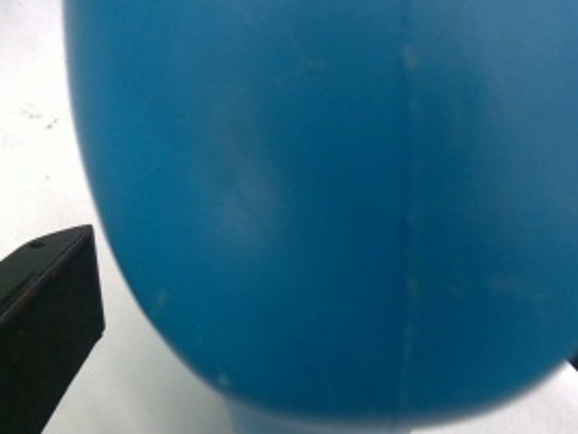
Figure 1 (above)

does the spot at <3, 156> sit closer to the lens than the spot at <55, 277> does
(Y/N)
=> N
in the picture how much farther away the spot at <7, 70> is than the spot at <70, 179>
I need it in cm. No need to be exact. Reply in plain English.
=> The spot at <7, 70> is more remote from the camera than the spot at <70, 179> by 4cm.
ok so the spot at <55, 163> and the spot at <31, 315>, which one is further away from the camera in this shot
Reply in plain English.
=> Out of the spot at <55, 163> and the spot at <31, 315>, the one further from the camera is the spot at <55, 163>.
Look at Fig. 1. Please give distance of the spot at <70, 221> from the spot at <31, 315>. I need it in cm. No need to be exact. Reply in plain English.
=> The segment joining the spot at <70, 221> and the spot at <31, 315> has a length of 16cm.
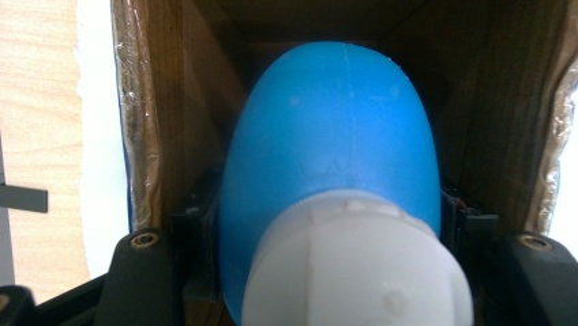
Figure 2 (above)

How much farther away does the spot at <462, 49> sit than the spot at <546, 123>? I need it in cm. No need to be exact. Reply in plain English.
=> The additional distance from the camera to the spot at <462, 49>, beyond the spot at <546, 123>, is 4cm.
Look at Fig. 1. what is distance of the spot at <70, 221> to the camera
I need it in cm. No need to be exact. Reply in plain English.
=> The camera is separated from the spot at <70, 221> by 21cm.
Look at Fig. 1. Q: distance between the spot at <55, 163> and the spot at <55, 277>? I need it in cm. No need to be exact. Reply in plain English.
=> In the real scene, the spot at <55, 163> and the spot at <55, 277> are separated by 18cm, point to point.
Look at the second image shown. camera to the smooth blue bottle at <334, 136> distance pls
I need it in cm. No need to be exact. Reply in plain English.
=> Measured from the camera, the smooth blue bottle at <334, 136> is 7cm away.
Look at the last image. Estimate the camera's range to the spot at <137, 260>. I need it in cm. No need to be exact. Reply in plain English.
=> The spot at <137, 260> lies at roughly 6cm from the camera.
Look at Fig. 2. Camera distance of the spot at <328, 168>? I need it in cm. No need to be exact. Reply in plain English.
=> The distance from the camera to the spot at <328, 168> is 7cm.
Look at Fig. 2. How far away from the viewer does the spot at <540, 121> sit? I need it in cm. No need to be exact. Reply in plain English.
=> The depth of the spot at <540, 121> is 7cm.
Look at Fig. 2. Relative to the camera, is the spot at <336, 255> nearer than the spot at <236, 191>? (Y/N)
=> Y
